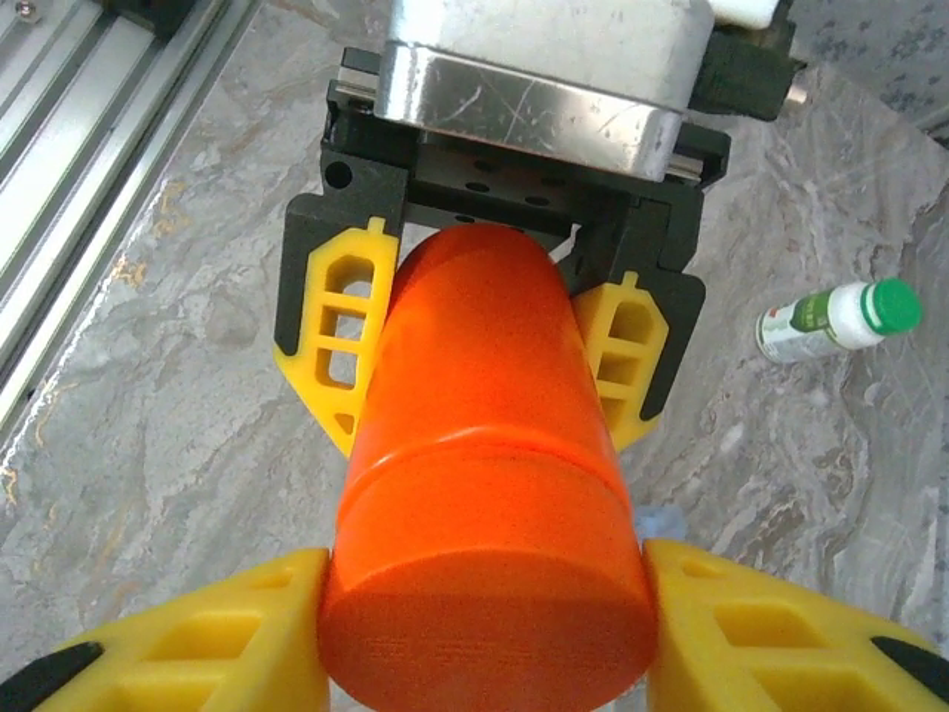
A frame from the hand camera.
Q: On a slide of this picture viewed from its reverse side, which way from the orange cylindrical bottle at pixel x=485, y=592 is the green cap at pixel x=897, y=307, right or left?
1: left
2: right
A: 1: left
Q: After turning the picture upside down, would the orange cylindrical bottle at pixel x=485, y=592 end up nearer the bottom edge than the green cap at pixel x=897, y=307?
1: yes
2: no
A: 2: no
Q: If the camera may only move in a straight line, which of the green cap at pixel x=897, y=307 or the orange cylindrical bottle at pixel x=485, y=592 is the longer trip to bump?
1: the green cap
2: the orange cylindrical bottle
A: 1: the green cap
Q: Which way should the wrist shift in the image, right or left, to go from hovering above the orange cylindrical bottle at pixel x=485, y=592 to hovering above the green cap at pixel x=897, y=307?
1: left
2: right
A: 2: right
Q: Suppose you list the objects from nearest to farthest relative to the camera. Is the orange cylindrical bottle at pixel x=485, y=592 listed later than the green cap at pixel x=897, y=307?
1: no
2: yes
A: 1: no
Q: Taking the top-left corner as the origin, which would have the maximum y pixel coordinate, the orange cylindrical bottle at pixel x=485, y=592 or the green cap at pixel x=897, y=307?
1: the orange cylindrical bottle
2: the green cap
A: 1: the orange cylindrical bottle
